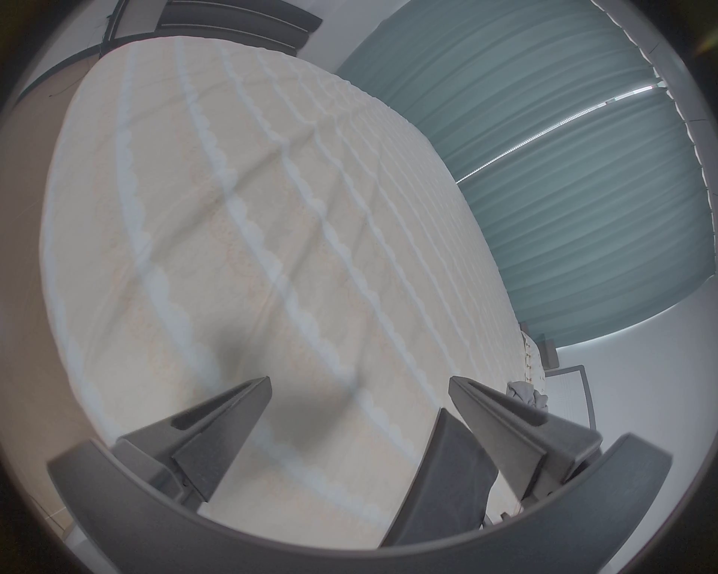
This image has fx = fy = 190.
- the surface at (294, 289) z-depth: 6 inches
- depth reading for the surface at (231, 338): 4 inches
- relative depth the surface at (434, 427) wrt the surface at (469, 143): -35 inches
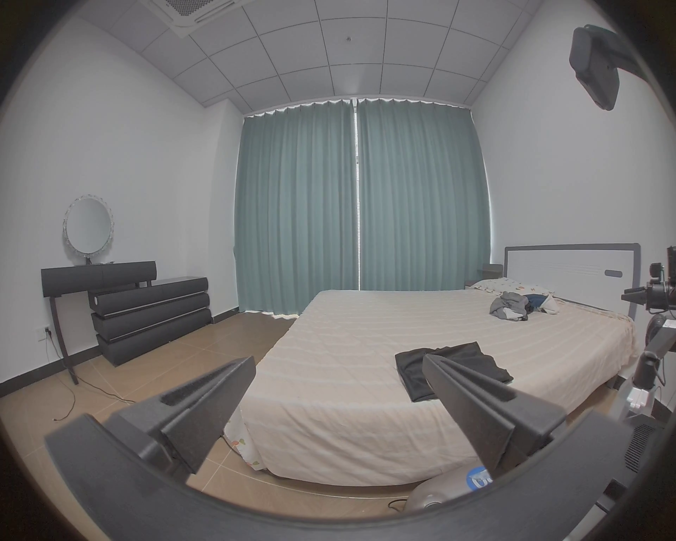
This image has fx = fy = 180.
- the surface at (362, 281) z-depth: 83 inches
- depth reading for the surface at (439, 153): 73 inches
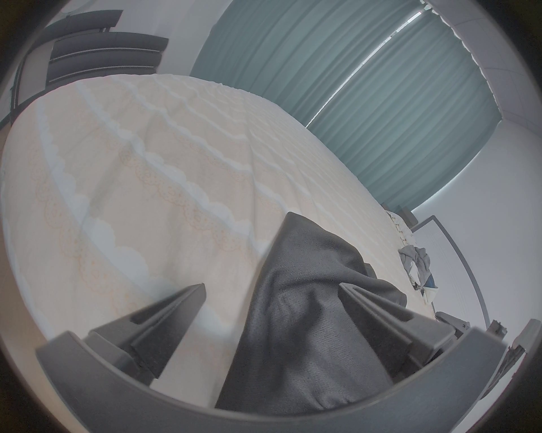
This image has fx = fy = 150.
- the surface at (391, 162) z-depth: 50 inches
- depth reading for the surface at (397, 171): 51 inches
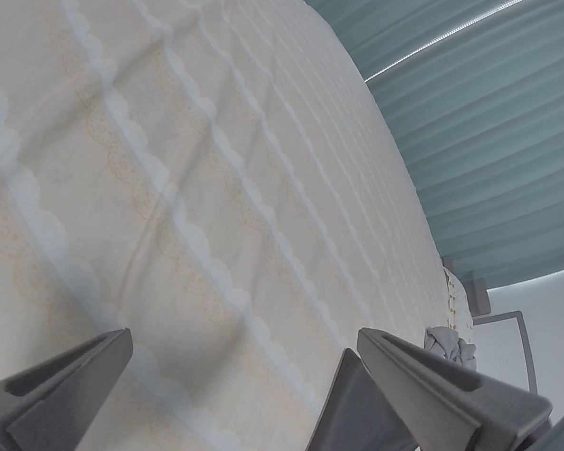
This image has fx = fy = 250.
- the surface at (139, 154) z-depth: 5 inches
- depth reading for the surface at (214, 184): 7 inches
